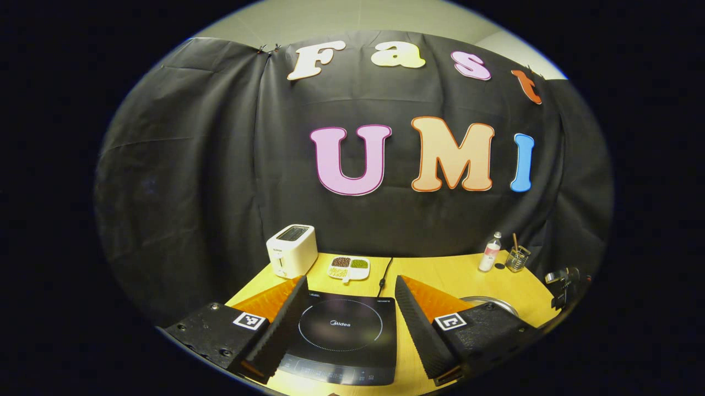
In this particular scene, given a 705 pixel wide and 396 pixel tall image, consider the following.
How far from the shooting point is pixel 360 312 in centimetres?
36.2

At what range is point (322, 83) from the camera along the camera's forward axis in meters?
0.574

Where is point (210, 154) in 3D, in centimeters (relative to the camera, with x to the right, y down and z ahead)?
(-60.3, -22.2, 52.7)

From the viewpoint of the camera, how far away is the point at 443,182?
579 millimetres

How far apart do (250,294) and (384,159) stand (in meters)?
0.702

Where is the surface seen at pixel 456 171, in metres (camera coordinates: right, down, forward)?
(0.371, -0.121, 0.549)

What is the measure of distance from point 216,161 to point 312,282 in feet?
2.215

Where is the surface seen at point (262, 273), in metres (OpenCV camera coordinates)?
(-0.341, 0.306, 0.546)

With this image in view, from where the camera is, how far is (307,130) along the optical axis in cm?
63.6

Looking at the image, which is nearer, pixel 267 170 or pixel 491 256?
pixel 491 256

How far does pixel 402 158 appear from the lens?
591 millimetres

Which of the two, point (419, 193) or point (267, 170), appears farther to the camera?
point (267, 170)

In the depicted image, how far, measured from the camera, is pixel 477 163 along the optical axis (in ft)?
1.719

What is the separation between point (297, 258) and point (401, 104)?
712mm

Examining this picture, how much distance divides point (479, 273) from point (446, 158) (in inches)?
19.84

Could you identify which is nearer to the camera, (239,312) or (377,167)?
(239,312)

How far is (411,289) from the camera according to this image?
0.366ft

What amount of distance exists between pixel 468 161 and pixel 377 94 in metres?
0.439

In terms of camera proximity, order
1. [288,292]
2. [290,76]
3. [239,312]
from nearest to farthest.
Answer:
[239,312] → [288,292] → [290,76]

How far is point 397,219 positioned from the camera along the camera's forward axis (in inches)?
25.69

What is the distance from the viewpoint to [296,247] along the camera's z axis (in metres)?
0.517

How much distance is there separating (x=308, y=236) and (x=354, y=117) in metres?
0.529

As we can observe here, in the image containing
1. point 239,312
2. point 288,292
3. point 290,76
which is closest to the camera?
point 239,312
